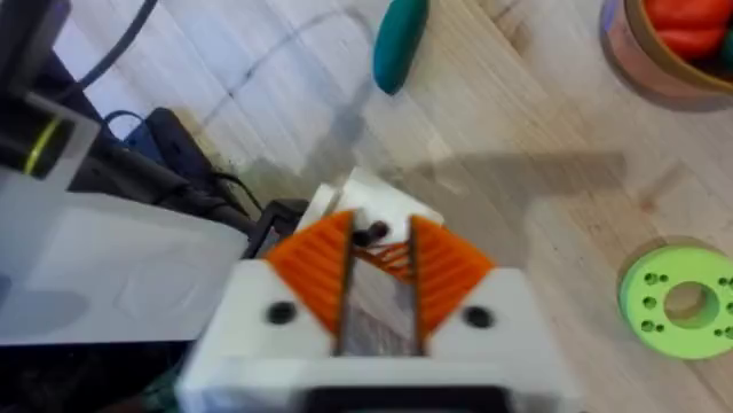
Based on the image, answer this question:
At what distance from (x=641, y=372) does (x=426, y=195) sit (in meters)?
0.234

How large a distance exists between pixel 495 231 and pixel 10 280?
323mm

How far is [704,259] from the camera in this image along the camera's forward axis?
0.318 metres

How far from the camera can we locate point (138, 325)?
0.563 ft

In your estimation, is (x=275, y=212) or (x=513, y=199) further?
(x=513, y=199)

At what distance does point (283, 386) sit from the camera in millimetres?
97

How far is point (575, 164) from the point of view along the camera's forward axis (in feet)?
1.146

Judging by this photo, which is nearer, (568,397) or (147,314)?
(568,397)

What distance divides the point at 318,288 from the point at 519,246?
274 mm

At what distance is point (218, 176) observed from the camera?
1.357 ft

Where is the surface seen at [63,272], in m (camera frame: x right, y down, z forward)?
(-0.105, 0.024, 0.142)

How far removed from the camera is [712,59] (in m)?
0.279

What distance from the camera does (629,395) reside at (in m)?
0.355

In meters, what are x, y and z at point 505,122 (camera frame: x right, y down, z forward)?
(0.115, -0.067, 0.358)

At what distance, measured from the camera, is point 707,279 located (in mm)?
319

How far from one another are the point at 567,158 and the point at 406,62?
158mm

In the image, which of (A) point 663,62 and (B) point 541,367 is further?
(A) point 663,62

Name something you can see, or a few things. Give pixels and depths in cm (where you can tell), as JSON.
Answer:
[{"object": "small dark screw", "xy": [367, 236]}, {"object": "white holder", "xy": [372, 207], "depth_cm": 21.1}]
